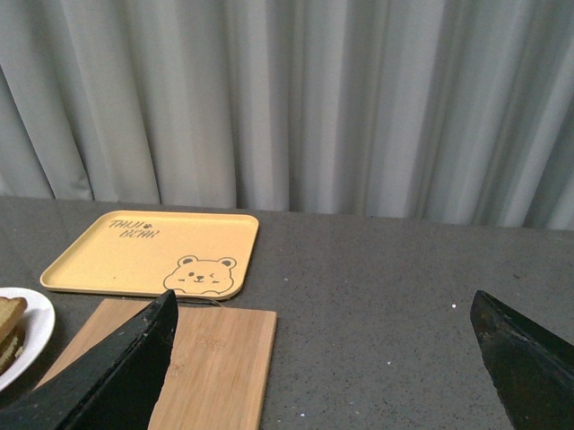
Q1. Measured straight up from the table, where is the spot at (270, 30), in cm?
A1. 33.6 cm.

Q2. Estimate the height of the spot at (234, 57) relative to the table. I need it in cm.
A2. 29.3 cm.

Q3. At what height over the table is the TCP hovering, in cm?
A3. 28.3 cm.

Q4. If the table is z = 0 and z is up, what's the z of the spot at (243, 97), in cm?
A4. 22.6 cm.

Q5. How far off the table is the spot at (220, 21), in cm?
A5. 34.8 cm.

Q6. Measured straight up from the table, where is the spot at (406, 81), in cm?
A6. 25.9 cm.

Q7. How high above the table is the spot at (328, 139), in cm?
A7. 15.3 cm.

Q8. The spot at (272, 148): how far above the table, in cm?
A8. 13.5 cm.

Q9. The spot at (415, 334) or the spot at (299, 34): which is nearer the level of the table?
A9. The spot at (415, 334).

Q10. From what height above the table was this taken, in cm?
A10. 35.2 cm.

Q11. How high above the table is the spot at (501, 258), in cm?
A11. 0.0 cm.

